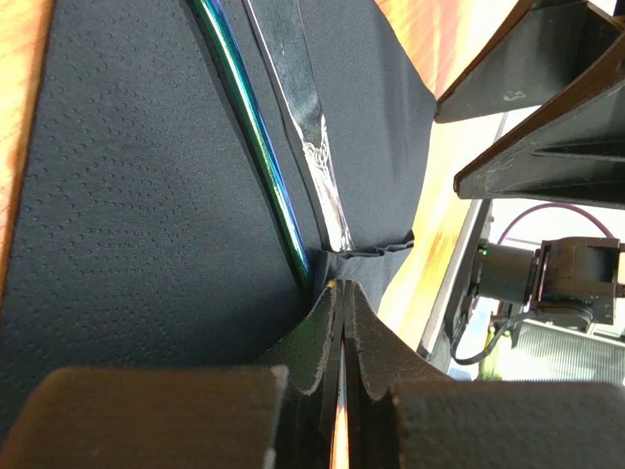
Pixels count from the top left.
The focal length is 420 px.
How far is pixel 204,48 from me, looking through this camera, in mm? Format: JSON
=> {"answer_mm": 85}
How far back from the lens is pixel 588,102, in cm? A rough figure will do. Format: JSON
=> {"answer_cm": 15}
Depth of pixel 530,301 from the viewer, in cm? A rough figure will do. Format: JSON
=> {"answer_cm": 42}
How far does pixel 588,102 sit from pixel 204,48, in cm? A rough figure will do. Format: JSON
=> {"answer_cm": 14}
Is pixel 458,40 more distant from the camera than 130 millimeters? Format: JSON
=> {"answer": true}
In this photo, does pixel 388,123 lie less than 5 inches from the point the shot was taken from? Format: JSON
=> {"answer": false}
